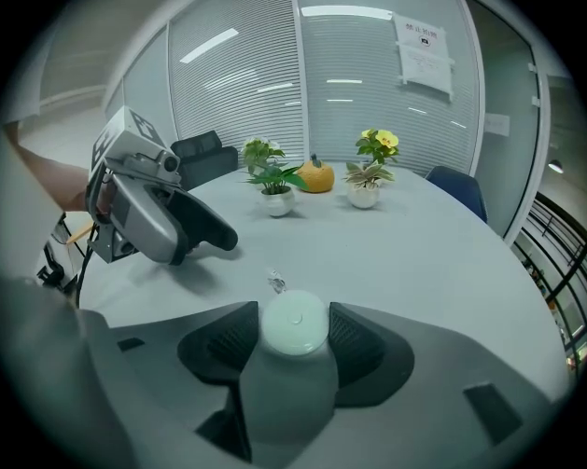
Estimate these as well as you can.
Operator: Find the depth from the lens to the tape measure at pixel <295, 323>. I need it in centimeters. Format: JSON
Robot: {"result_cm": 9.2}
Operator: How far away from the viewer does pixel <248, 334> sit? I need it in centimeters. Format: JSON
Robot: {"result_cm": 8.0}
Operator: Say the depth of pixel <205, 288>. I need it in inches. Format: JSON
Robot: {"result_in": 5.2}
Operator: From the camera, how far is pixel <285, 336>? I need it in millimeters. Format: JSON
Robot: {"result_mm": 86}
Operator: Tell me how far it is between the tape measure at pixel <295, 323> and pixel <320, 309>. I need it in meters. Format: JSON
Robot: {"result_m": 0.021}
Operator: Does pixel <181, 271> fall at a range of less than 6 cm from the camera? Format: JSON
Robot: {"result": false}
